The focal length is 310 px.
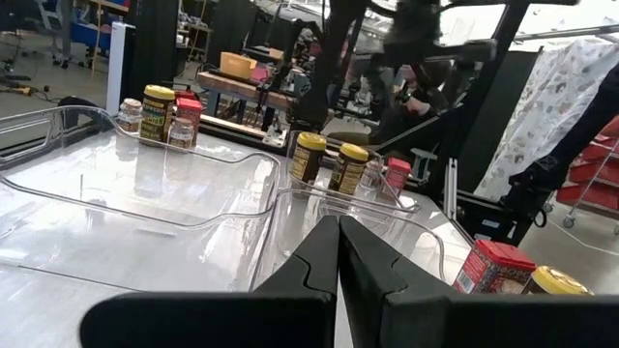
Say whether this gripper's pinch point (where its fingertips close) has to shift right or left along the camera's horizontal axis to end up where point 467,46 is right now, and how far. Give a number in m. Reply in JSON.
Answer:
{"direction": "right", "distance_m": 0.177}

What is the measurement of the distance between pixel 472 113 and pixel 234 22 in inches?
121.37

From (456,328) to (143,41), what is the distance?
355.7 centimetres

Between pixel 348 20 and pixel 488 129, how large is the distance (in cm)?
332.6

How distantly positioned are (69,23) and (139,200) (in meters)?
5.162

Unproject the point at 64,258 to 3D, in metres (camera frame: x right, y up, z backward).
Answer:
(-0.235, -0.078, -0.294)

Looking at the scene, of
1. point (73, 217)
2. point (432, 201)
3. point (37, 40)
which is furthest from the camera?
point (37, 40)

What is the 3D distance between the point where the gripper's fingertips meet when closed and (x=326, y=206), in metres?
0.454

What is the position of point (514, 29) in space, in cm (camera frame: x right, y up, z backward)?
(43.3, 31.5, -66.2)

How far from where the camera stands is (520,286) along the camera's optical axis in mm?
383

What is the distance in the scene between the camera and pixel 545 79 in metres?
3.084

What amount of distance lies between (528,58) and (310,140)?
3721 mm

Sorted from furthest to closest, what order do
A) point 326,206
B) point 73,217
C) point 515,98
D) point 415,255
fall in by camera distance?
point 515,98, point 326,206, point 415,255, point 73,217

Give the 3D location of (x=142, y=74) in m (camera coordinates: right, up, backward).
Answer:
(-1.641, 0.991, -3.019)

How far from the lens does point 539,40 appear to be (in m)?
3.224

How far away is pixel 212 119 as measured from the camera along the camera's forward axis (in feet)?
2.748

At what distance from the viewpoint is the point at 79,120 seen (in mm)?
571

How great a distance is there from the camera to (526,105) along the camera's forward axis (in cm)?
324.8

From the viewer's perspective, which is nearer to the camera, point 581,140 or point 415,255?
point 415,255

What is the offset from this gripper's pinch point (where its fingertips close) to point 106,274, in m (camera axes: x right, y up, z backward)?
(-0.202, -0.072, -0.182)

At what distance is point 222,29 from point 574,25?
3.322 metres

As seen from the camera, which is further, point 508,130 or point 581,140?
point 508,130

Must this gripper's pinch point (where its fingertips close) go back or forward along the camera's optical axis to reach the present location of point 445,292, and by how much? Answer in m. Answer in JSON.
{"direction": "back", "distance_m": 0.052}

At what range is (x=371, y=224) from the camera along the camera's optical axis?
0.547 metres

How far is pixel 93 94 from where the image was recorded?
11.809ft

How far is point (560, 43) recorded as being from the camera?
305.1 cm
